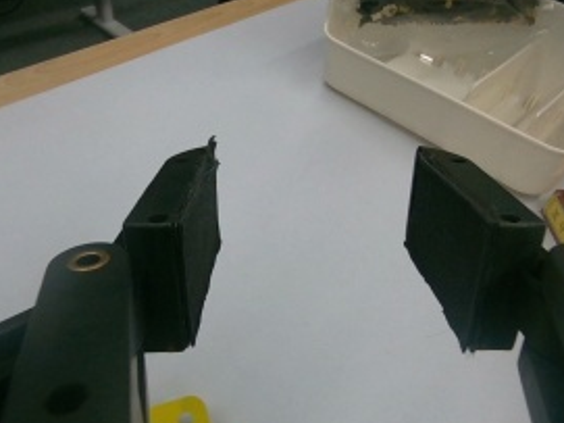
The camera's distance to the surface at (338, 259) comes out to 0.28 m.
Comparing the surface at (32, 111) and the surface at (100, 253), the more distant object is the surface at (32, 111).
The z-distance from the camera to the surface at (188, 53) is 0.43 m.
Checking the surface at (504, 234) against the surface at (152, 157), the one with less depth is the surface at (504, 234).
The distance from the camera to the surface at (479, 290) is 0.08 m.
